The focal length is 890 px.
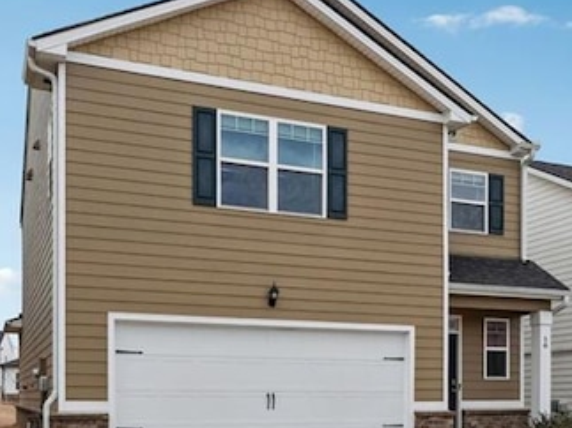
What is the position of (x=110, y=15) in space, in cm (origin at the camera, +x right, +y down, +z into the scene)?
(-238, -272, 1237)

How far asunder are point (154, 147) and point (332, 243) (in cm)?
300

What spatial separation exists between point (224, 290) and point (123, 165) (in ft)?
7.39

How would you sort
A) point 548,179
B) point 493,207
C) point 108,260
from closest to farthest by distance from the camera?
point 108,260
point 493,207
point 548,179

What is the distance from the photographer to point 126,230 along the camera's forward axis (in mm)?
12329

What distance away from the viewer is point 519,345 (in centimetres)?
1710

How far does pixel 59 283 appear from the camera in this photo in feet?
39.1

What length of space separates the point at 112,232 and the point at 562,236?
11594mm

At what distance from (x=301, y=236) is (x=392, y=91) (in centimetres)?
285

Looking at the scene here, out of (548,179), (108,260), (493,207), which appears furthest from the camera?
(548,179)

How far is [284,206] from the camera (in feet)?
43.6

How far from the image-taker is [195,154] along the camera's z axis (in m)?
12.8

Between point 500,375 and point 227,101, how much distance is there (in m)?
7.86

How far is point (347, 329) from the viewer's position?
1350cm

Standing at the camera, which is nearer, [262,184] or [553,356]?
[262,184]

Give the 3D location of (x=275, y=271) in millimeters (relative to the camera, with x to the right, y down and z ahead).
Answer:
(-151, 843, 13101)

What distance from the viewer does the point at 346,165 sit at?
539 inches

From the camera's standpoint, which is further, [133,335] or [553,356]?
[553,356]

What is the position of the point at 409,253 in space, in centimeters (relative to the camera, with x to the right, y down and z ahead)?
(196, 63, 1396)

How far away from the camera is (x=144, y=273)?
12365 mm

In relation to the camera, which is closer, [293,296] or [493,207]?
[293,296]

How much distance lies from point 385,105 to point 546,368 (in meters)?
5.72

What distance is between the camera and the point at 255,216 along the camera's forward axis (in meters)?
13.1
